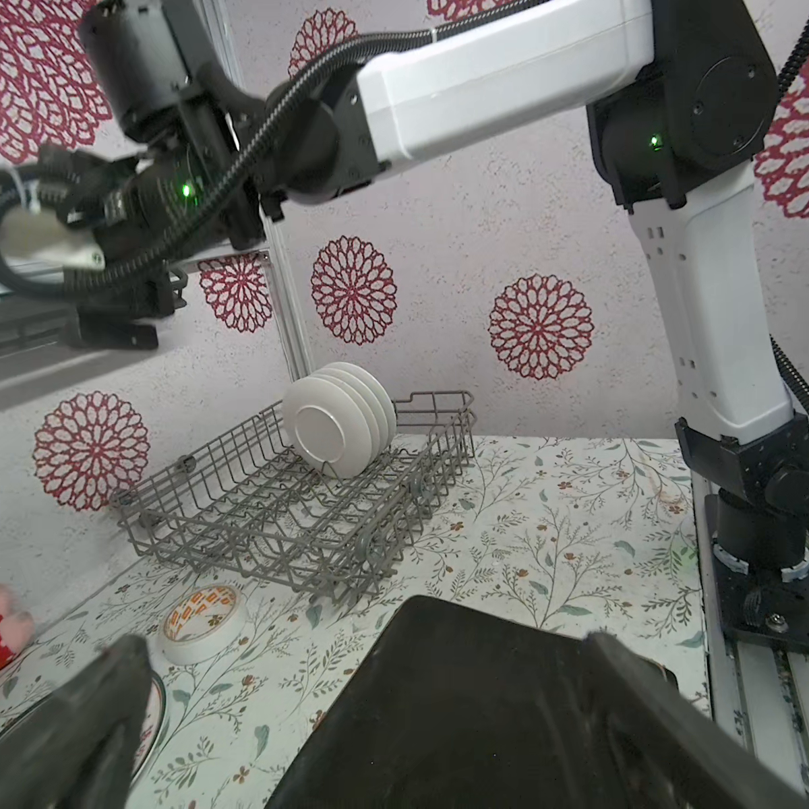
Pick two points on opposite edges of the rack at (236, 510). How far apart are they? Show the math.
Real size ≈ 51.5 cm
Edge pixels: (121, 517), (446, 493)
Apparent size = √((446 − 121)² + (517 − 493)²) = 326 px
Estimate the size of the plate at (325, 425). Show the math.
Real size ≈ 17.5 cm
Edge pixels: (305, 377), (348, 477)
Apparent size = √((348 − 305)² + (477 − 377)²) = 109 px
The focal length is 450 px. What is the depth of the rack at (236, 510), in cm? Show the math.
Distance = focal length × real size ÷ apparent size = 450 × 51.5 ÷ 326 = 71.1 cm
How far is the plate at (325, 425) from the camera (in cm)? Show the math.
Distance = focal length × real size ÷ apparent size = 450 × 17.5 ÷ 109 = 72.2 cm
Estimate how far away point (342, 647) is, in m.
0.459
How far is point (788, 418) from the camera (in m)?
0.346
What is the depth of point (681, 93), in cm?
27.0
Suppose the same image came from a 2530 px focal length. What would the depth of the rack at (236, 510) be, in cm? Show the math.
Distance = focal length × real size ÷ apparent size = 2530 × 51.5 ÷ 326 = 399.7 cm
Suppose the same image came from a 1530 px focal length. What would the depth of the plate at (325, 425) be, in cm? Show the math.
Distance = focal length × real size ÷ apparent size = 1530 × 17.5 ÷ 109 = 245.6 cm
